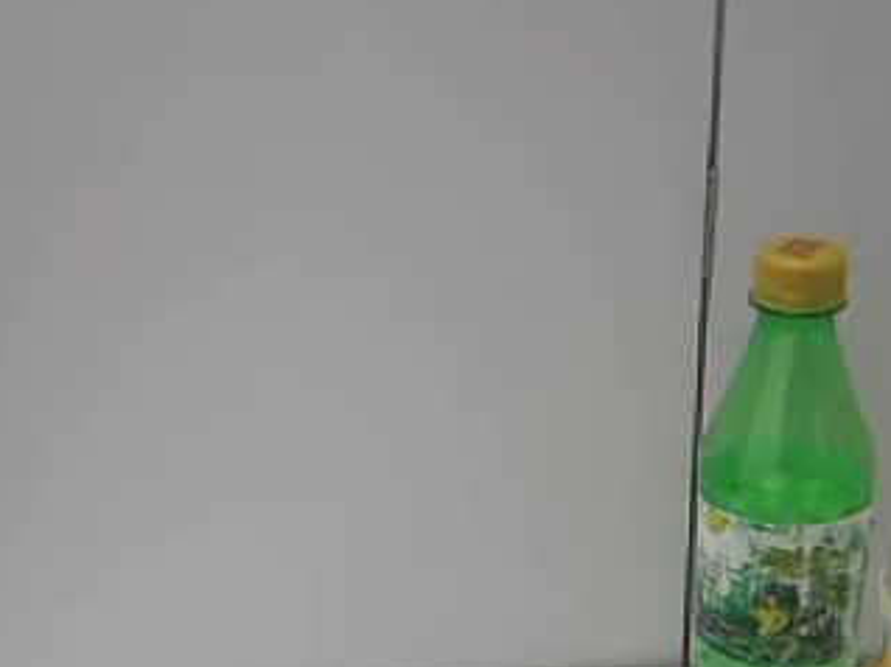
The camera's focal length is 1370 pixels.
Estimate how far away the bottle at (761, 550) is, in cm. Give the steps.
Physical span ≈ 5.6 cm
Opposite edges: (699, 549), (864, 554)
Span in the image = √((864 - 699)² + (554 - 549)²) = 165 px
Depth = focal length · physical span / span in the image = 1370 · 5.6 / 165 = 46.5 cm
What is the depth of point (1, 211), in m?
0.535
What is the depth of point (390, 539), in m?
0.611
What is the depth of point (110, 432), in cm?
57.9
